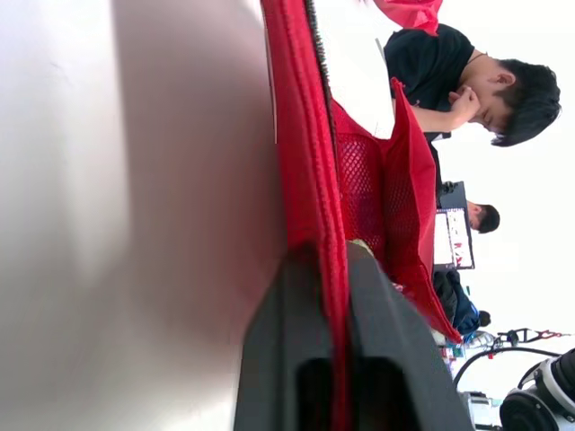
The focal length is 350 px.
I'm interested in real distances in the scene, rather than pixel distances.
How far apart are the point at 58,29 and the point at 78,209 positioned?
0.145 ft

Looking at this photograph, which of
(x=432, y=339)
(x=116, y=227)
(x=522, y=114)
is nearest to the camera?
(x=432, y=339)

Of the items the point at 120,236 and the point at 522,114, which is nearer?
the point at 120,236

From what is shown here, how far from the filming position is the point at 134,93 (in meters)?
0.100

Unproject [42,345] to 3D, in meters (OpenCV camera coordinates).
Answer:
(-0.053, 0.027, 0.073)

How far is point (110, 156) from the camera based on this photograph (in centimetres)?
8.9

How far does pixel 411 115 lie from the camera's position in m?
0.197

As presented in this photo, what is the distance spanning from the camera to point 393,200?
0.661 ft

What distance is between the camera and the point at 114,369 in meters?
0.082

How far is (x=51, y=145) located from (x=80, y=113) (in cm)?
1.2

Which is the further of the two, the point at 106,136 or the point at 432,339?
the point at 106,136

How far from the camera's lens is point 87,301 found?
0.261 feet

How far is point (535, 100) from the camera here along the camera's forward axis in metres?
0.952

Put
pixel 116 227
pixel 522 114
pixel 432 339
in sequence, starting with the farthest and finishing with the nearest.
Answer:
pixel 522 114
pixel 116 227
pixel 432 339

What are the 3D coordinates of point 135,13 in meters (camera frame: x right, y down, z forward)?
(-0.048, -0.063, 0.106)

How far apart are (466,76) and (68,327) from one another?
1.138 m

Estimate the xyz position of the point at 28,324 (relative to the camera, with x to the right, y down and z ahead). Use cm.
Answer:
(-5.4, 2.2, 7.2)

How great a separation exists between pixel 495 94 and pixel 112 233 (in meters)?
1.129

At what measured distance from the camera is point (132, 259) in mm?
88

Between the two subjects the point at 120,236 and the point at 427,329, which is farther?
the point at 120,236

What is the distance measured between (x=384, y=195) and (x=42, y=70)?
0.173m

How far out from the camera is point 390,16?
520 mm

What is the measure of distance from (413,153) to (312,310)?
15.2cm
